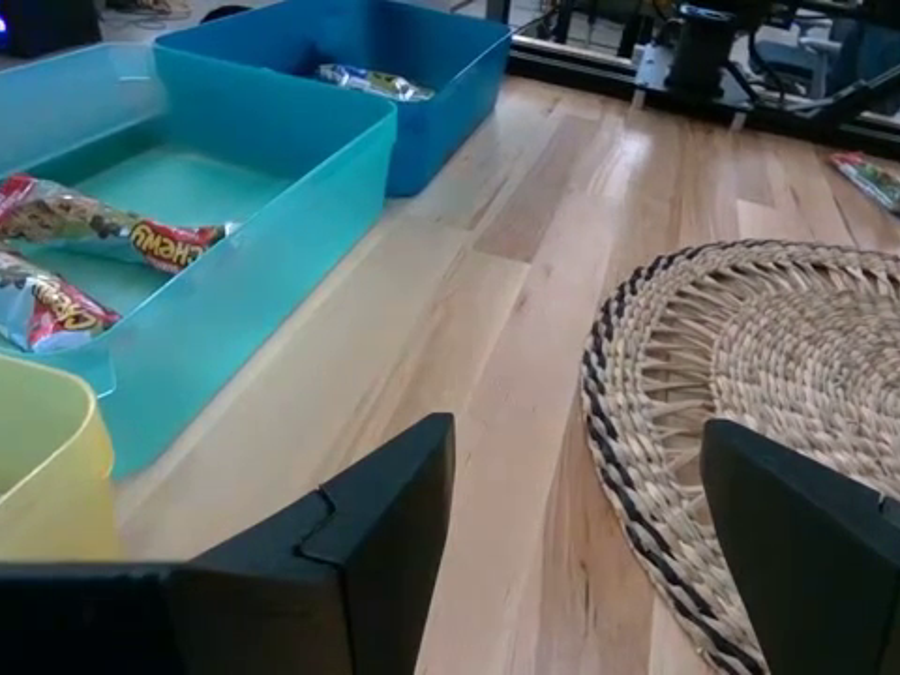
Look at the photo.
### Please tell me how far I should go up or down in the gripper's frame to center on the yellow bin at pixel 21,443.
Down by 31 mm.

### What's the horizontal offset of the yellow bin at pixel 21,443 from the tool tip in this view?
Left by 159 mm.

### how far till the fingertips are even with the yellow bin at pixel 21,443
~56 mm.

